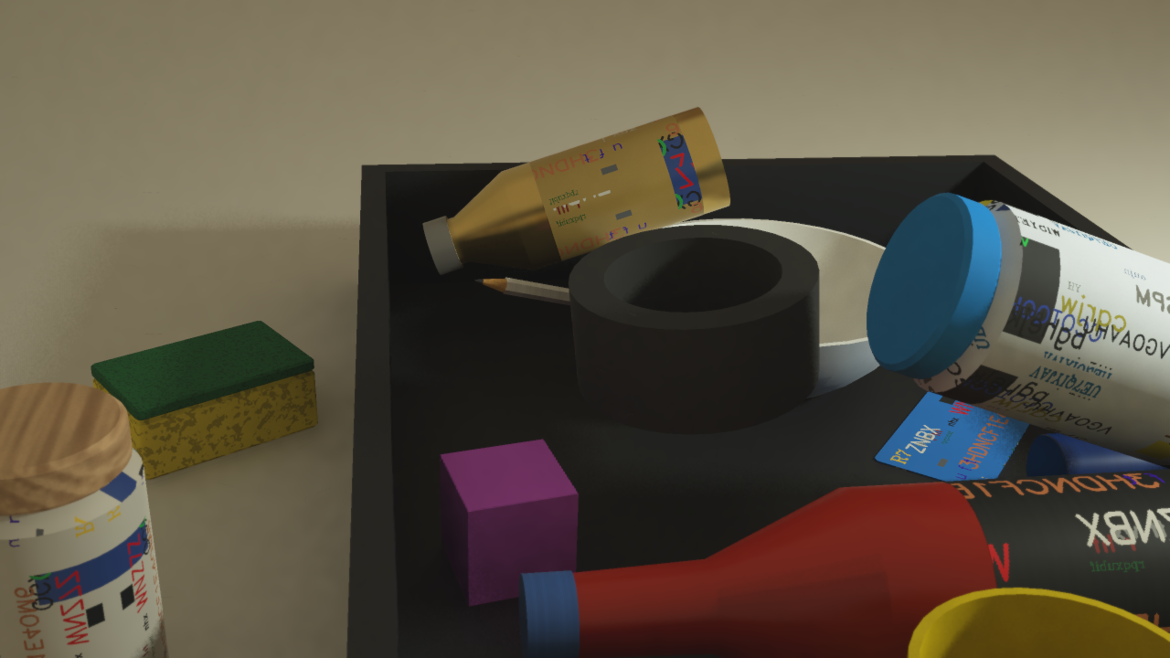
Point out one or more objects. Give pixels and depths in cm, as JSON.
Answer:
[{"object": "sponge", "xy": [211, 395], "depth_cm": 58.2}, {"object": "jar", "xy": [1027, 323], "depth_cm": 44.2}]

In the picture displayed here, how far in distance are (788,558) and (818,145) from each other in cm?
71.9

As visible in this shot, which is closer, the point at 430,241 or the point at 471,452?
the point at 471,452

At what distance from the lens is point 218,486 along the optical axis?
57.6 cm

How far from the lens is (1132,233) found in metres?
0.916

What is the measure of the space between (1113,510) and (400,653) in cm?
25.6

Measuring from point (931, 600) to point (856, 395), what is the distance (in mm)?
264

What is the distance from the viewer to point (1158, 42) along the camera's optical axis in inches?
60.11

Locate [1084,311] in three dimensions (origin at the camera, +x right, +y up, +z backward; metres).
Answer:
(0.174, 0.006, -0.447)

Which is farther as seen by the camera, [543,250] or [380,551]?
[543,250]

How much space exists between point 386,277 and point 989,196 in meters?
0.401

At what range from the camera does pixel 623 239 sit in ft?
1.920

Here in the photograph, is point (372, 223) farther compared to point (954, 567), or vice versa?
point (372, 223)

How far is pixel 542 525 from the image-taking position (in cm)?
49.3

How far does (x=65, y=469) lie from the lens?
360 millimetres

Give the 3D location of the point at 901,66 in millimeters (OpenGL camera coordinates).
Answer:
(339, 281, -1373)

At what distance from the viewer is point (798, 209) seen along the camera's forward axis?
2.635 feet

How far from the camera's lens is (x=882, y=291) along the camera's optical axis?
1.615 ft
